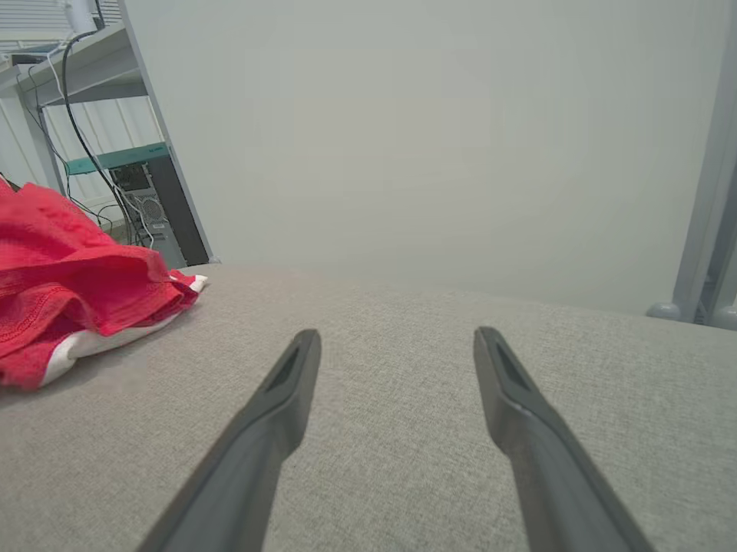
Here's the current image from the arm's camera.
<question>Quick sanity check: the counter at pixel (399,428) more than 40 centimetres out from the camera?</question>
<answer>no</answer>
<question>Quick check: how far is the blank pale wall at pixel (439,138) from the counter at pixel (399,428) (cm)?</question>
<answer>47.8 centimetres</answer>
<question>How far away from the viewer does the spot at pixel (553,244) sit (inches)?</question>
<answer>20.8 inches</answer>
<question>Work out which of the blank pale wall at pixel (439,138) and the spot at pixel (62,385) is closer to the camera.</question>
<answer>the spot at pixel (62,385)</answer>
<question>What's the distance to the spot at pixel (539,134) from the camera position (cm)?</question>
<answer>48.7 centimetres</answer>
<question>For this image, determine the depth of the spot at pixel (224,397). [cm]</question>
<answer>22.8 centimetres</answer>
